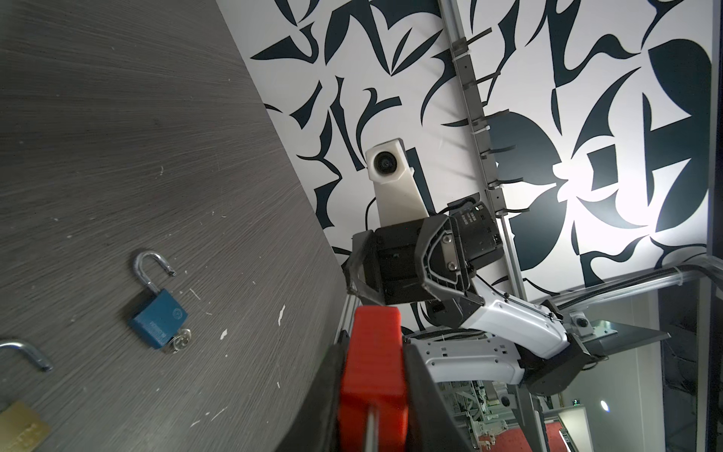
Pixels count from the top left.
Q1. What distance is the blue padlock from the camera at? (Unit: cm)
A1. It's 22.4 cm away.

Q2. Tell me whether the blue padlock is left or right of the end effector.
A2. For the blue padlock, it's left.

